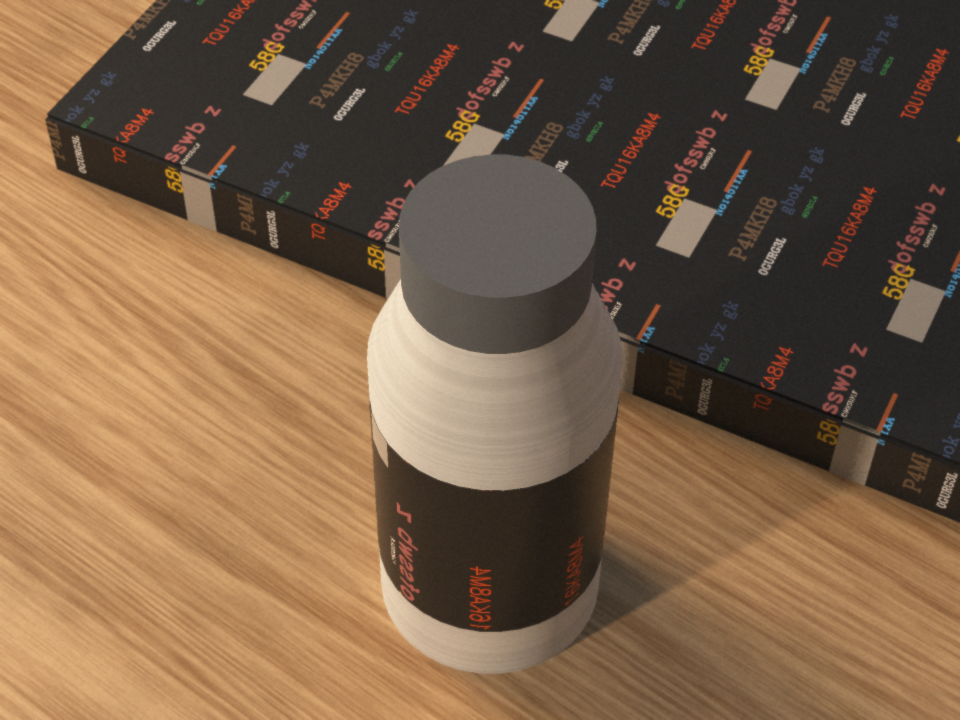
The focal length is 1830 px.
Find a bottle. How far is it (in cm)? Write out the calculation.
Pixel: (493, 416)
Endpoints: (369, 402), (615, 425)
Size in pixels = √((615 - 369)² + (425 - 402)²) = 247 px
Actual size ≈ 4.1 cm
Distance from the camera = focal length · actual size / size in pixels = 1830 · 4.1 / 247 = 30.4 cm
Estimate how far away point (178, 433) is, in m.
0.376
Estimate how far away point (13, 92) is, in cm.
44.1
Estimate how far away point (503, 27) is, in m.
0.432
